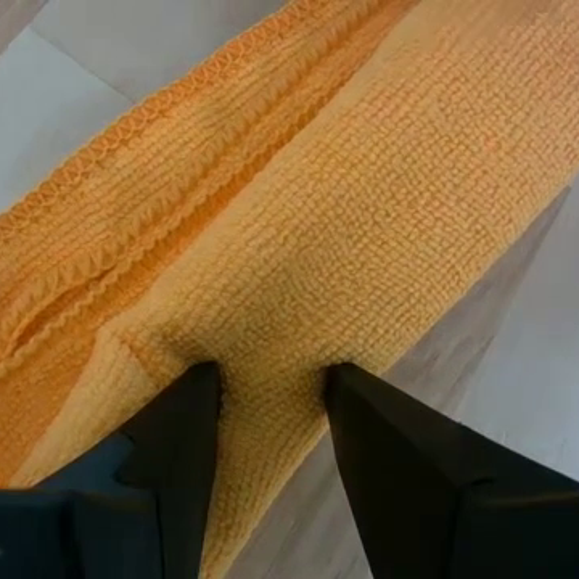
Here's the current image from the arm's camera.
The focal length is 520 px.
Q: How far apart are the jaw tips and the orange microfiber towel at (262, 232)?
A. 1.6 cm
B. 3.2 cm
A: B
